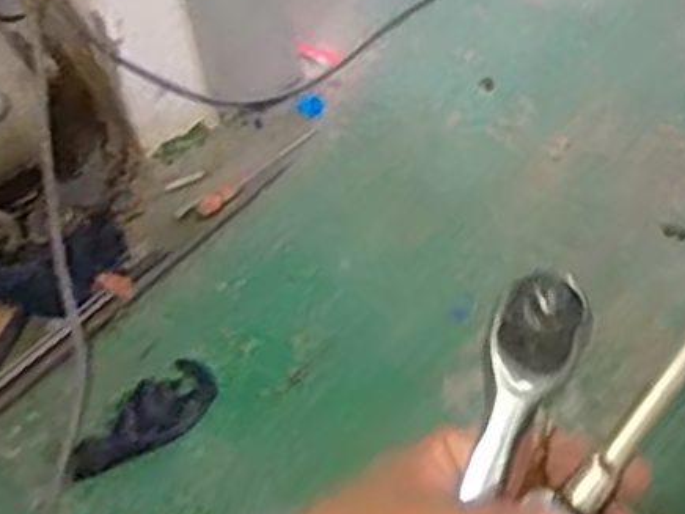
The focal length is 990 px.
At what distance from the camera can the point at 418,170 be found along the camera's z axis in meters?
2.039

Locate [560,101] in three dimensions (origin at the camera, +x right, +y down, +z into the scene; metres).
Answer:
(0.495, -0.354, 2.184)

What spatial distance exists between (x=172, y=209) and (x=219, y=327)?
0.348 m

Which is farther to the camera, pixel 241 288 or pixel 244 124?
pixel 244 124

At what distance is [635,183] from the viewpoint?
78.79 inches

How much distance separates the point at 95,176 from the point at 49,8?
0.358 meters

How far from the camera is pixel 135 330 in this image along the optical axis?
1.902 meters

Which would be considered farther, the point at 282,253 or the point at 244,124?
the point at 244,124

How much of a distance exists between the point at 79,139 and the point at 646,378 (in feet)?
4.116

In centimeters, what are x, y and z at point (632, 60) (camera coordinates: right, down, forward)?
(68.0, -46.0, 222.5)

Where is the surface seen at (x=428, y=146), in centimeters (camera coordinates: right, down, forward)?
(18.4, -23.5, 208.4)

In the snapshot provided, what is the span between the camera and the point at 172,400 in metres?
1.825

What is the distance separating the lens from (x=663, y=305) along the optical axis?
1.732m

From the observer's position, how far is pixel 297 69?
86.65 inches

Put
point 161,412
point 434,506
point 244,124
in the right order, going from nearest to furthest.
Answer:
point 434,506, point 161,412, point 244,124

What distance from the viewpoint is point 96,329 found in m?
1.915

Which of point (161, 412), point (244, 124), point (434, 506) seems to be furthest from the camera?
point (244, 124)

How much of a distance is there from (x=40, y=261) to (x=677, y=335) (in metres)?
1.221

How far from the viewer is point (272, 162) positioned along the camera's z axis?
215.2 centimetres

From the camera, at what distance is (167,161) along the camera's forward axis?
2.162m

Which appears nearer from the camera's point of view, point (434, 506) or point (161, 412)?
point (434, 506)

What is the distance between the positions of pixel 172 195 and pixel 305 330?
47.8 cm

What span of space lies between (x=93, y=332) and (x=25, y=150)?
35.4 cm
